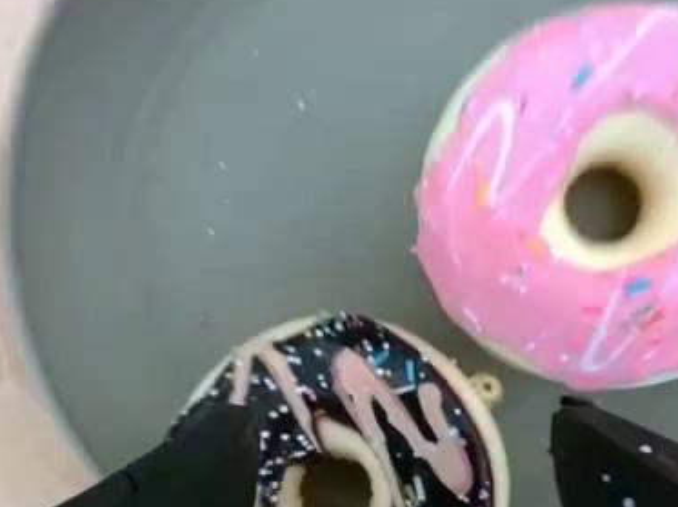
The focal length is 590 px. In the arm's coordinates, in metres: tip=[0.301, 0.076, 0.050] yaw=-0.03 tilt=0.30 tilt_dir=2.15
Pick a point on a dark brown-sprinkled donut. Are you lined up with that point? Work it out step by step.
Dark brown-sprinkled donut: at (342, 478)
Going straight down, the gripper lands at: (409, 396)
Offset right in the image ≈ -0.014 m
Offset up in the image ≈ -0.020 m
Image right, in the arm's axes = (cos(yaw), sin(yaw)) = (cos(-0.03), sin(-0.03)) = (1.000, -0.030)
Image up, in the arm's axes = (-sin(yaw), cos(yaw)) = (0.030, 1.000)
Move = offset right · image right + offset up · image up = -0.014 · (1.000, -0.030) + (-0.020) · (0.030, 1.000) = (-0.015, -0.020) m
Target = tip + move = (0.301, 0.076) + (-0.015, -0.020) = (0.286, 0.056) m
Length of the move = √((-0.015)² + (-0.020)²) = 0.025 m
Lined up (within 0.02 m)? 0.025 ≥ 0.02, so no
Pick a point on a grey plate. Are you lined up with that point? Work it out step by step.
Grey plate: at (184, 189)
Going straight down, the gripper lands at: (409, 396)
Offset right in the image ≈ -0.064 m
Offset up in the image ≈ 0.047 m
Image right, in the arm's axes = (cos(yaw), sin(yaw)) = (cos(-0.03), sin(-0.03)) = (1.000, -0.030)
Image up, in the arm's axes = (-sin(yaw), cos(yaw)) = (0.030, 1.000)
Move = offset right · image right + offset up · image up = -0.064 · (1.000, -0.030) + 0.047 · (0.030, 1.000) = (-0.063, 0.049) m
Target = tip + move = (0.301, 0.076) + (-0.063, 0.049) = (0.238, 0.125) m
Length of the move = √((-0.063)² + 0.049²) = 0.080 m
Lined up (within 0.02 m)? 0.080 ≥ 0.02, so no
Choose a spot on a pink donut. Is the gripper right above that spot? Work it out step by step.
Pink donut: at (618, 189)
Going straight down, the gripper lands at: (409, 396)
Offset right in the image ≈ 0.047 m
Offset up in the image ≈ 0.044 m
Image right, in the arm's axes = (cos(yaw), sin(yaw)) = (cos(-0.03), sin(-0.03)) = (1.000, -0.030)
Image up, in the arm's axes = (-sin(yaw), cos(yaw)) = (0.030, 1.000)
Move = offset right · image right + offset up · image up = 0.047 · (1.000, -0.030) + 0.044 · (0.030, 1.000) = (0.048, 0.043) m
Target = tip + move = (0.301, 0.076) + (0.048, 0.043) = (0.349, 0.119) m
Length of the move = √(0.048² + 0.043²) = 0.064 m
Lined up (within 0.02 m)? 0.064 ≥ 0.02, so no
